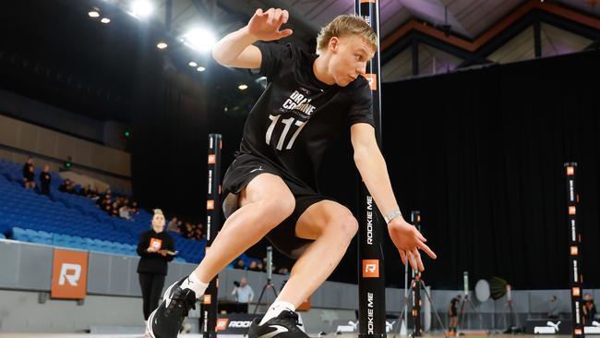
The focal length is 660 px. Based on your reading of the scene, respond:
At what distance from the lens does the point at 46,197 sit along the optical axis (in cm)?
1550

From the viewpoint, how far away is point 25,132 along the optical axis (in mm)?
19734

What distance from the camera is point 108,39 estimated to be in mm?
17156

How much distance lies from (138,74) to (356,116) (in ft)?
52.4

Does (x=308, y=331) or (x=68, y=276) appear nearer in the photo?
(x=68, y=276)

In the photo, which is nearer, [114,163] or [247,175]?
[247,175]

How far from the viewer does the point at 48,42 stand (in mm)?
17344

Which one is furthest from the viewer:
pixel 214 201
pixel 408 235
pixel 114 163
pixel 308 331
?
pixel 114 163

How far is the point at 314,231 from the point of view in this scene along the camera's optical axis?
9.36ft

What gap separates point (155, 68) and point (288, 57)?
15.7m

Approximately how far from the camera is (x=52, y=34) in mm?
16844

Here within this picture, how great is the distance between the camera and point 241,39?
2.67 m

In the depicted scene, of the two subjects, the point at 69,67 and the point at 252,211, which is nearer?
the point at 252,211

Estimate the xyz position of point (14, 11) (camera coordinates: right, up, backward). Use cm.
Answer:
(-661, 364, -1538)

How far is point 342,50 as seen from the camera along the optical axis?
280 centimetres

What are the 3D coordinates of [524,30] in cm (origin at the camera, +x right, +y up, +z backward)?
(748, 459, -2211)

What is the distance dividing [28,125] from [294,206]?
62.5 ft

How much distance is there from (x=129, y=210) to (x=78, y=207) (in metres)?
1.79

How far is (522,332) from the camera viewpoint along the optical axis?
17.0 meters

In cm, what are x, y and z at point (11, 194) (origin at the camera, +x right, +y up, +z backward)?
(-614, -54, -1415)

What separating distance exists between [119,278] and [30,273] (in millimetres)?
1824

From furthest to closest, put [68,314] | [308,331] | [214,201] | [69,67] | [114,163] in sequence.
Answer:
1. [114,163]
2. [69,67]
3. [308,331]
4. [68,314]
5. [214,201]

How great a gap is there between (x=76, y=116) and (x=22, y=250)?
45.7 feet
